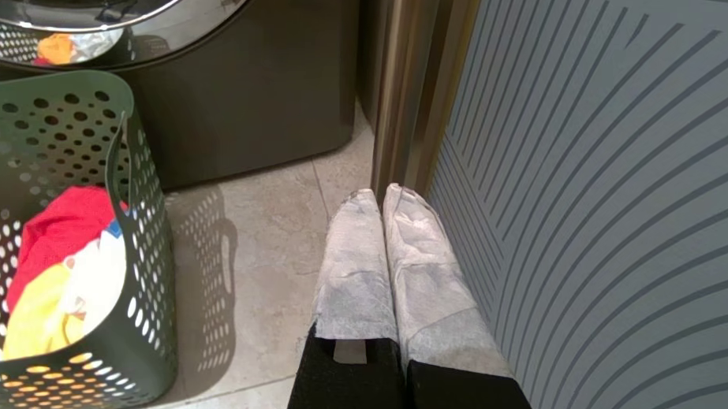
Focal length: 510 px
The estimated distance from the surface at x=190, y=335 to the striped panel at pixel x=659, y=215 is 27.1 inches.
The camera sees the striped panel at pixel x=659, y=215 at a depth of 8.7 inches.
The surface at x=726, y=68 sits 7.0 inches from the camera.
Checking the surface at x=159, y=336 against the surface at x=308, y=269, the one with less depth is the surface at x=159, y=336.
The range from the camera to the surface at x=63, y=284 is 26.7 inches.
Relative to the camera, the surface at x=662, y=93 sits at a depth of 8.1 inches.
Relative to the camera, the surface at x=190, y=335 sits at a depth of 29.7 inches.
